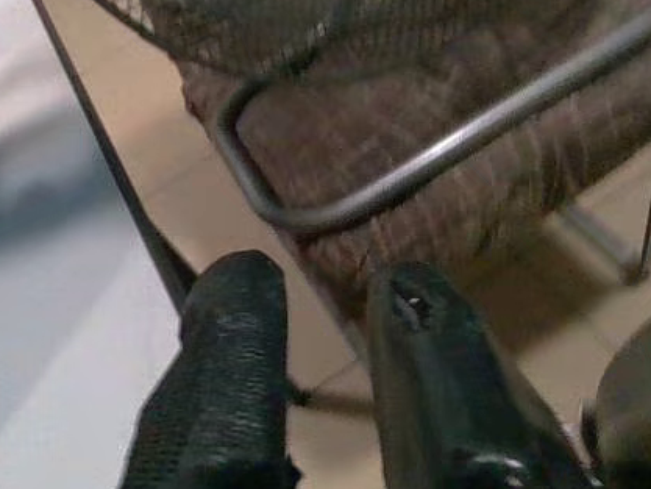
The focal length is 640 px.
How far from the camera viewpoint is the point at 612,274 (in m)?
0.905

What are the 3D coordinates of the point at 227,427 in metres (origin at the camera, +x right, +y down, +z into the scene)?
(-0.010, 0.018, 0.060)

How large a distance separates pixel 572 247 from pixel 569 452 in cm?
93.3

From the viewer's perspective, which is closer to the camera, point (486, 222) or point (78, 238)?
point (78, 238)

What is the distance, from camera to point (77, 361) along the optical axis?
16.3 cm

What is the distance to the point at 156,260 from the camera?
7.03 inches

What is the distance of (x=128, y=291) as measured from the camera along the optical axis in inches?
6.77

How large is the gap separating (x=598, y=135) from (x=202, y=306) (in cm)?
56.3

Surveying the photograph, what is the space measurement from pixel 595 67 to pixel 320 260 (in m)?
0.279

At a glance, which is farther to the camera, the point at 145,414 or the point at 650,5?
the point at 650,5

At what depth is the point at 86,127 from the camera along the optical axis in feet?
0.729

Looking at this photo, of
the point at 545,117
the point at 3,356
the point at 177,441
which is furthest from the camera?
the point at 545,117

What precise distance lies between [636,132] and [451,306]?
57.9 cm

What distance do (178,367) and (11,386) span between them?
0.117 meters

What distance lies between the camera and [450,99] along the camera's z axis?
0.583 metres

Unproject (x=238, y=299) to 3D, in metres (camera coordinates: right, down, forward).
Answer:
(-0.011, 0.007, 0.077)

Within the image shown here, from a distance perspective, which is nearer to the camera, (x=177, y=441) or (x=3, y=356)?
(x=177, y=441)

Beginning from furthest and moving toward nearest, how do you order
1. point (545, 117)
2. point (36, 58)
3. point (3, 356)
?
point (545, 117) → point (36, 58) → point (3, 356)

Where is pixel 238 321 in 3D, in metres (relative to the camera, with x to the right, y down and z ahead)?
(-0.010, 0.009, 0.073)

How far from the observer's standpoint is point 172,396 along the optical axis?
65 millimetres

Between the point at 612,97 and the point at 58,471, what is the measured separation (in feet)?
1.791

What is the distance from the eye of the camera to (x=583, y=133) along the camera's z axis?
0.564m

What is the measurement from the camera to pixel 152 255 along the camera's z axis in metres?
0.180
